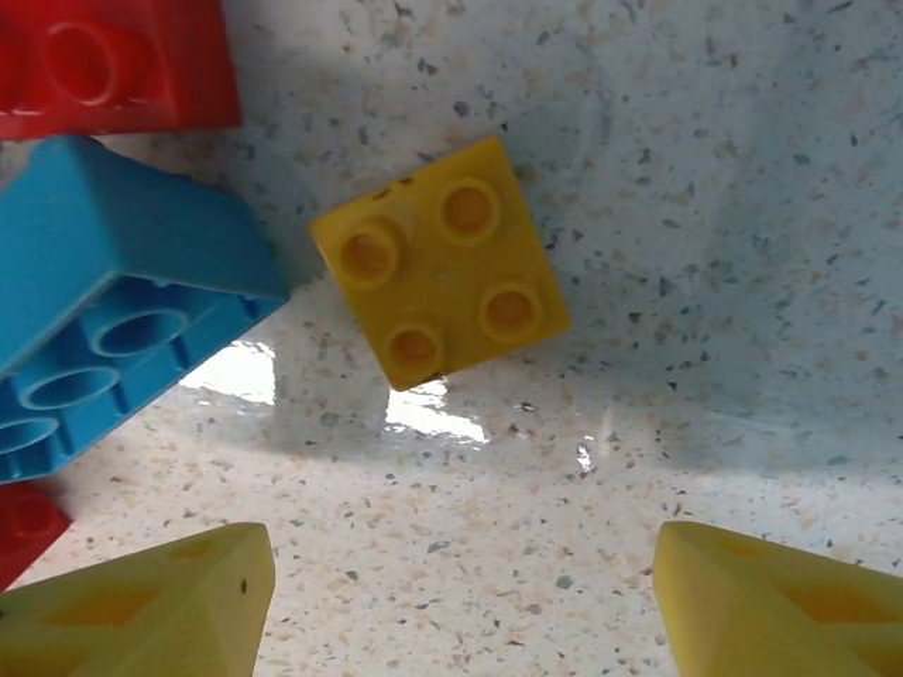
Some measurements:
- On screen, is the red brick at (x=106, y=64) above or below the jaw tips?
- Above.
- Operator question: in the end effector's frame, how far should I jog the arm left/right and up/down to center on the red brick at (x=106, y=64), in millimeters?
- Left 44 millimeters / up 73 millimeters.
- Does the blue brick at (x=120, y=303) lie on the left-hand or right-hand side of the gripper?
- Left.
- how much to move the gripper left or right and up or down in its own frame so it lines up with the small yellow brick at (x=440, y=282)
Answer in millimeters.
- Left 3 millimeters / up 43 millimeters.
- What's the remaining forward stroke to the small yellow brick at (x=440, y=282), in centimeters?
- 1.2 centimeters.
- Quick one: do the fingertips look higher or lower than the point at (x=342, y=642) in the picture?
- Higher.
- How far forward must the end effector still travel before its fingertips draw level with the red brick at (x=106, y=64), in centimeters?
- 0.7 centimeters.
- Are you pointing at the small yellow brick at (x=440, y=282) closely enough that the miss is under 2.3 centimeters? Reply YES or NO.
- NO.
